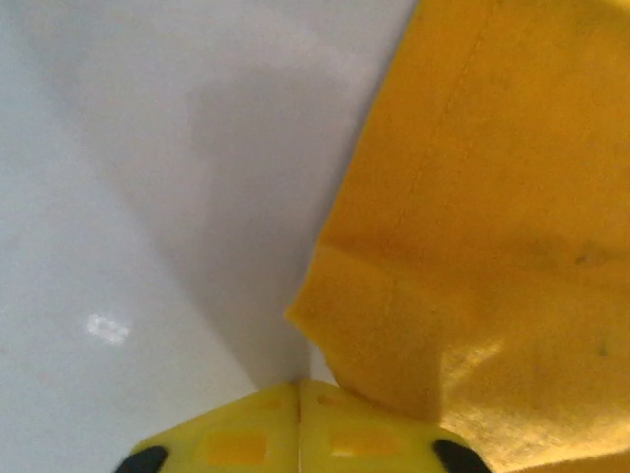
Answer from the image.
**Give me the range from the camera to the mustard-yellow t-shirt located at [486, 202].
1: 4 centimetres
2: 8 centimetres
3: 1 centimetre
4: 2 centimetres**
2

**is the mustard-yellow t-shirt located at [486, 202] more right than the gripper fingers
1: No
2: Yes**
2

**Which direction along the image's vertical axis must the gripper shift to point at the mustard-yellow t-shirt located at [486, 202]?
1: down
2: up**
2

